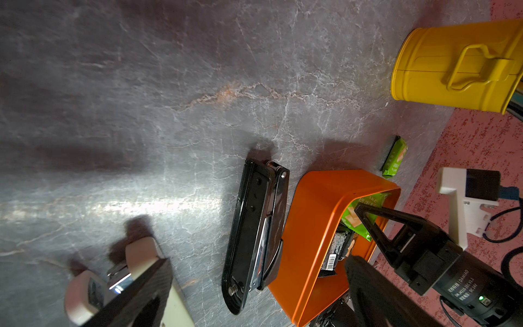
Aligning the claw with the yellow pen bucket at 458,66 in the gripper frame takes 22.3 cm to the right and 8.5 cm up.
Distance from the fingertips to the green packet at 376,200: 25.4 cm.
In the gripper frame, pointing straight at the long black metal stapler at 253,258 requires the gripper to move down.
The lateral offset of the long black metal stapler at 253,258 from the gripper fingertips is 0.6 cm to the left.
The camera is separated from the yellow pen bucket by 20.5 cm.
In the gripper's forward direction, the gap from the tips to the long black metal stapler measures 5.1 cm.
